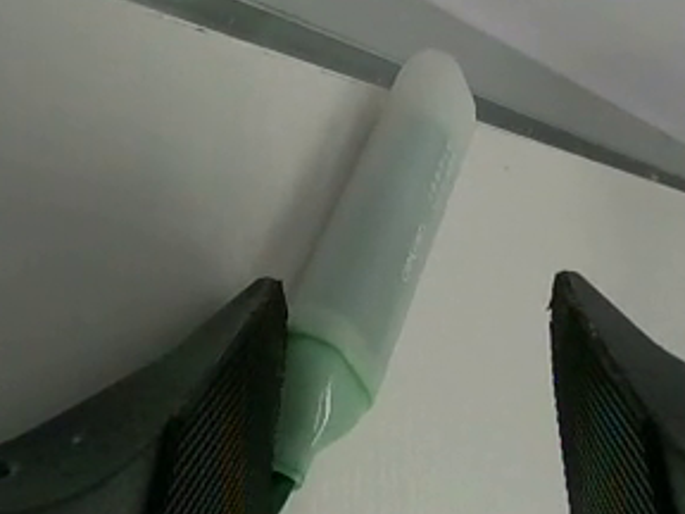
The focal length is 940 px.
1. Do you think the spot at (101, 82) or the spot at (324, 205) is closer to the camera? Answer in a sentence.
Between the spot at (101, 82) and the spot at (324, 205), the one more in the foreground is the spot at (101, 82).
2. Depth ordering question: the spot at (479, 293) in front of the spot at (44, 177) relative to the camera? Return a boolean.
False
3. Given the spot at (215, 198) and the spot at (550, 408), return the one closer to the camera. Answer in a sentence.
When the spot at (215, 198) and the spot at (550, 408) are compared by distance to the camera, the closer is the spot at (215, 198).
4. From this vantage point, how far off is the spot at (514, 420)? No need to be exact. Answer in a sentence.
In this image, the depth of the spot at (514, 420) is roughly 24 cm.
